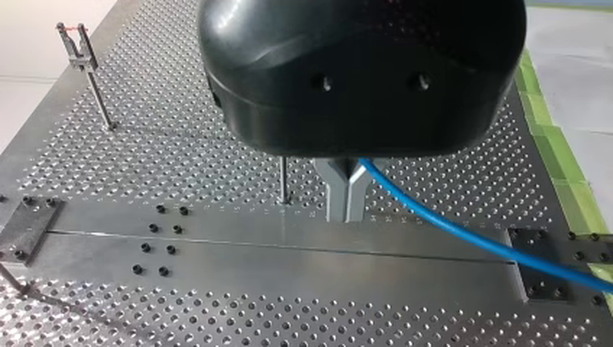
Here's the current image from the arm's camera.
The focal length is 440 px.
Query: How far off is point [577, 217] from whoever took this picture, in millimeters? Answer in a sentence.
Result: The z-distance from the camera to point [577, 217] is 594 millimetres.
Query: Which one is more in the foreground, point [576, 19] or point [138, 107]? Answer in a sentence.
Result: Comparing point [576, 19] with point [138, 107], the nearer to the camera is point [138, 107].
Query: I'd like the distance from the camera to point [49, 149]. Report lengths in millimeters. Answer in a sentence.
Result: The distance between the lens and point [49, 149] is 643 millimetres.
